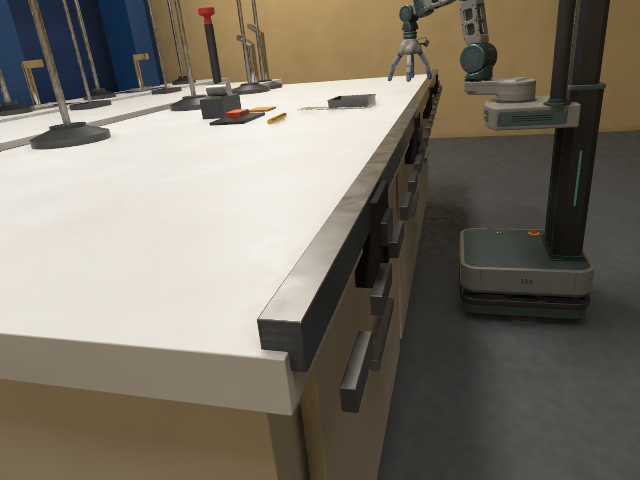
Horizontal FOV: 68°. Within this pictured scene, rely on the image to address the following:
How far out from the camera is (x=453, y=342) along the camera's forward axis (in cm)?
188.6

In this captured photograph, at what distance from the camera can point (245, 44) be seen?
3.02 metres

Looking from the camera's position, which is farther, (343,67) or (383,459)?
(343,67)

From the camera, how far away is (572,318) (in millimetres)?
1904

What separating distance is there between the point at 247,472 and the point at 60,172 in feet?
3.03

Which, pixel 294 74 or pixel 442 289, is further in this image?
pixel 294 74

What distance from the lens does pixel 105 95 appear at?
12.868 feet

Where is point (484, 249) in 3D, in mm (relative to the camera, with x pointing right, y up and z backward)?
(725, -42, -2079)

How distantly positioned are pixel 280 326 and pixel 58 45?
5.33 m

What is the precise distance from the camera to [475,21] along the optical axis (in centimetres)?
183.1

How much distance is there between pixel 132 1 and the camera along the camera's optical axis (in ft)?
15.95

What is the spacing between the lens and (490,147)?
198.30 inches

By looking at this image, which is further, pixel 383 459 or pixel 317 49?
pixel 317 49

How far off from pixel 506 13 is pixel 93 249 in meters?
5.56

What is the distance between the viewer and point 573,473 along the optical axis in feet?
4.22

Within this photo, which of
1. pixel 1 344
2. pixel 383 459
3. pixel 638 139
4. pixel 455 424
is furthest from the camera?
pixel 638 139

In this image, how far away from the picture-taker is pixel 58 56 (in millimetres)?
4636

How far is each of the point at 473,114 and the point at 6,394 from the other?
5625mm

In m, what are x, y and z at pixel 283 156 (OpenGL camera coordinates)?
(-0.087, 0.200, -1.128)

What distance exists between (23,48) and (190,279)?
4.84 meters

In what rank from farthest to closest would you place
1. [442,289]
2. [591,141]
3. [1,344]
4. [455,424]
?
[442,289] → [591,141] → [455,424] → [1,344]

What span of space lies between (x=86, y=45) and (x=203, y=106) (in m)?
2.60

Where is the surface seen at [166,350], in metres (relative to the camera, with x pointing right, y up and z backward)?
(-0.135, -0.097, -0.413)
